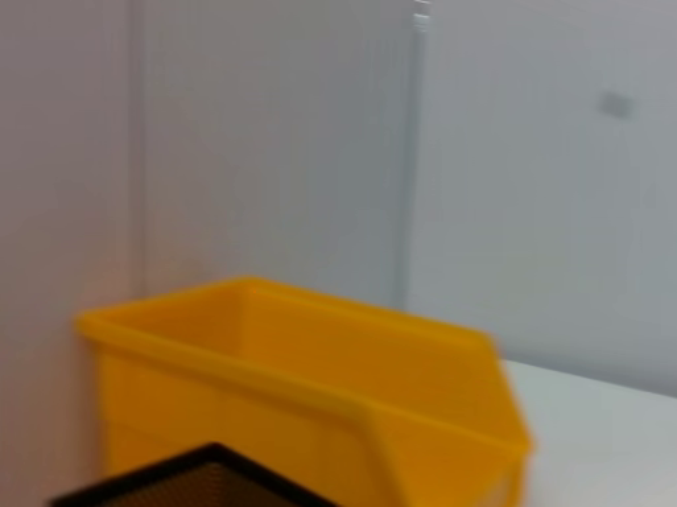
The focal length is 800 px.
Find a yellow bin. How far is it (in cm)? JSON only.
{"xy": [273, 391], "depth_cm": 37.9}
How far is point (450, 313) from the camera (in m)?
0.851
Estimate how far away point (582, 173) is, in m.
0.780
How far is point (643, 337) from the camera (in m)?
0.792
